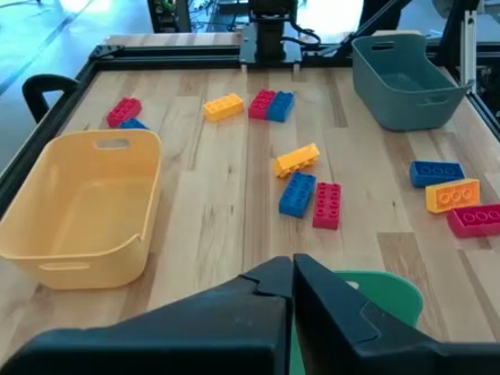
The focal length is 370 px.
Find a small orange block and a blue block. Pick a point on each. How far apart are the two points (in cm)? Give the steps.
Small orange block: at (455, 194), depth ≈ 46.1 cm
Blue block: at (430, 173), depth ≈ 48.7 cm
Gap across the image ≈ 3.4 cm
Depth gap = 48.7 - 46.1 = 2.6 cm
Total distance = √(gap across the image² + depth gap²) = √(3.4² + 2.6²) = 4.3 cm
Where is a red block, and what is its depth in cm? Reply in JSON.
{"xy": [327, 214], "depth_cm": 44.7}
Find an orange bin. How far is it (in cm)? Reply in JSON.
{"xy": [73, 233], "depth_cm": 45.1}
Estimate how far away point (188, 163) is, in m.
0.544
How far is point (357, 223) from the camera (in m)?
0.460
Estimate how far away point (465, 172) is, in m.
0.523
